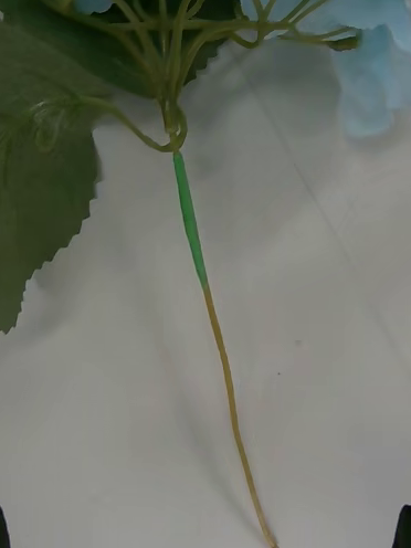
1. Which lies at a shorter distance from the camera: the point at [396, 38] or the point at [371, 160]?
point at [396, 38]
2. How far off is the point at [113, 306] from whoever took this picture (mm)?
171
3. Less than 100 mm between the lens and the thin stem @ [215, 338]? (yes/no)
no
4. Give me the range from the camera to the point at [397, 78]. [mm]
132
5. What is the Euclidean distance between the thin stem @ [215, 338] and the point at [233, 17] (mm)?
120
6. What's the camera depth reading for the point at [233, 17] (mm)?
157
